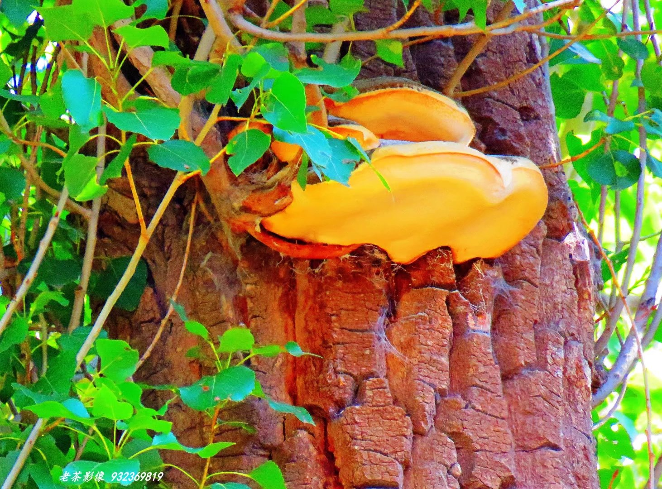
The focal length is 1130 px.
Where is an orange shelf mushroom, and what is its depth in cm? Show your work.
Location: (420, 202)
Edges: (261, 222), (545, 194)
Size in the image = √((545 − 261)² + (222 − 194)²) = 285 px
Actual size ≈ 25.3 cm
Distance = focal length × actual size ÷ size in the image = 1130 × 25.3 ÷ 285 = 100.3 cm
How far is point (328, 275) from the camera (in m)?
1.06
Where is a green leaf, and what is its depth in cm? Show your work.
Location: (179, 447)
Edges: (151, 441), (233, 444)
Size in the image = √((233 − 151)² + (444 − 441)²) = 82 px
Actual size ≈ 6.1 cm
Distance = focal length × actual size ÷ size in the image = 1130 × 6.1 ÷ 82 = 84.1 cm
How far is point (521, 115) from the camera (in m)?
1.21
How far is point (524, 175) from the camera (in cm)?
101.4
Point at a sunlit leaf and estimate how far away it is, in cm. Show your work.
Location: (219, 388)
Edges: (182, 400), (254, 376)
Size in the image = √((254 − 182)² + (400 − 376)²) = 76 px
Actual size ≈ 6.0 cm
Distance = focal length × actual size ÷ size in the image = 1130 × 6.0 ÷ 76 = 89.2 cm
